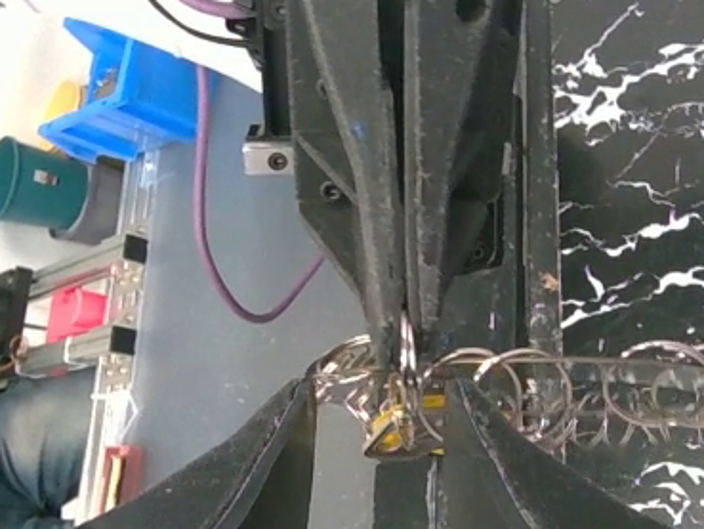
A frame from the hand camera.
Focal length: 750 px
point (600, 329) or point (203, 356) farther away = point (203, 356)
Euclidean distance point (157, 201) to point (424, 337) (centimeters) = 78
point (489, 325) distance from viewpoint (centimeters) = 51
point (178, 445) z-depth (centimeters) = 74
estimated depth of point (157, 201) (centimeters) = 89
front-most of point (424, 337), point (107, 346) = point (424, 337)
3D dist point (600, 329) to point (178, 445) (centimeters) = 46
